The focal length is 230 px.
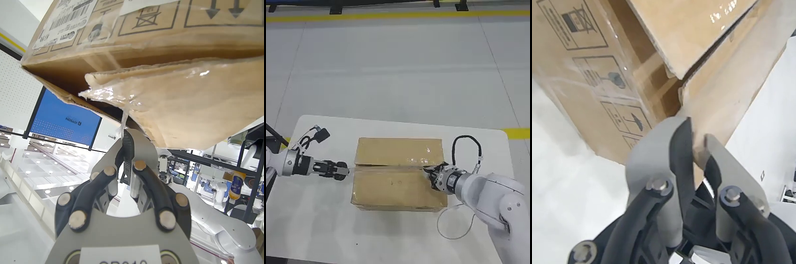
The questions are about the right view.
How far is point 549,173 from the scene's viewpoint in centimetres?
27.8

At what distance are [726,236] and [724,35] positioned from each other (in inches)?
5.80

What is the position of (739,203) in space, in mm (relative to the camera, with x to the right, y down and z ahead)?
(28, 27, 81)

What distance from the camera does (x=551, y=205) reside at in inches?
11.19

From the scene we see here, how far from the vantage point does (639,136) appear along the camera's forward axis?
0.193m

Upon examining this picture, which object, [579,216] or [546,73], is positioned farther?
[579,216]

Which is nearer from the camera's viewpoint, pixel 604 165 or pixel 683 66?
pixel 683 66

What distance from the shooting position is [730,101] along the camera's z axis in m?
0.149

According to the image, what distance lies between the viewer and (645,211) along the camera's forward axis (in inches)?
3.29

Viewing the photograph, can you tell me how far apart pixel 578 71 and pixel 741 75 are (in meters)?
0.120

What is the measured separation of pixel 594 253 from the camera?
0.073 metres

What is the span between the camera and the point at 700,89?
14.9cm

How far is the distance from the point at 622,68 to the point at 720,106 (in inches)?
2.59

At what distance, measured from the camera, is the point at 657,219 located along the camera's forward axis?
0.086 meters

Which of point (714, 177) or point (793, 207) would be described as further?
point (793, 207)

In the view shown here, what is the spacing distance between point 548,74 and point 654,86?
0.373 feet

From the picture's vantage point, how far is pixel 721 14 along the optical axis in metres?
0.153

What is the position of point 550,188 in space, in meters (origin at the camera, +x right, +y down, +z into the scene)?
(-0.132, 0.067, 0.281)

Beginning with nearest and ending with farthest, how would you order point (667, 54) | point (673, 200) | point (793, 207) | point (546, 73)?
1. point (673, 200)
2. point (667, 54)
3. point (546, 73)
4. point (793, 207)

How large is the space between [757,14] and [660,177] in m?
0.191

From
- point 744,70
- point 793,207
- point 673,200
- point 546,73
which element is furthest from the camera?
point 793,207

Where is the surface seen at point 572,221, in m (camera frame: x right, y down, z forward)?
(-0.117, 0.115, 0.303)

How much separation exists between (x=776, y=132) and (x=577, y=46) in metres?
3.338
